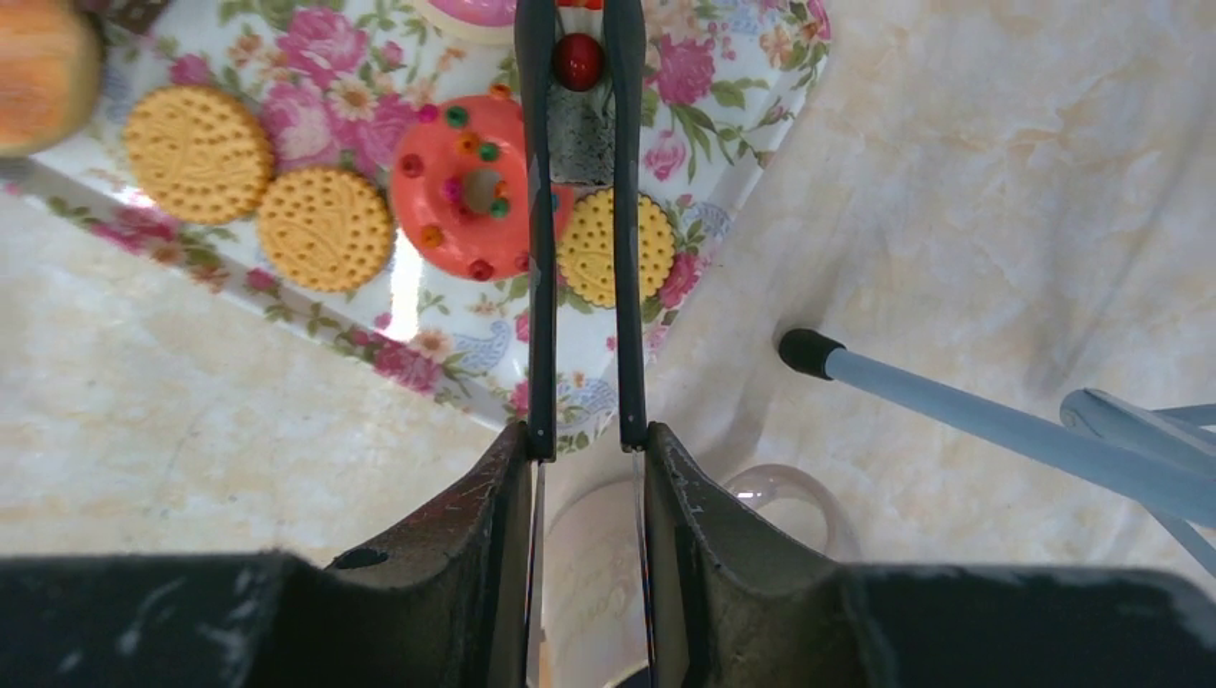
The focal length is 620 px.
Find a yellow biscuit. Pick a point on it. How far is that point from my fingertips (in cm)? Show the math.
Where the fingertips would meet: at (591, 434), depth ≈ 14.9 cm
Yellow biscuit: at (195, 142), depth ≈ 21.9 cm
Ahead = object depth - fingertip depth = 21.9 - 14.9 = 7.0 cm
Right of the fingertips ≈ -14.4 cm
Down from the fingertips ≈ -9.4 cm
Distance = √(ahead² + right² + down²) = √(7.0² + (-14.4)² + (-9.4)²) = 18.6 cm
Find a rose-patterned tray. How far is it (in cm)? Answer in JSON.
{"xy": [336, 65], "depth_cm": 22.8}
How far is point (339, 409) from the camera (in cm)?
26.4
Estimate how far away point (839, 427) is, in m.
0.30
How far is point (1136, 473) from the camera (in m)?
0.17
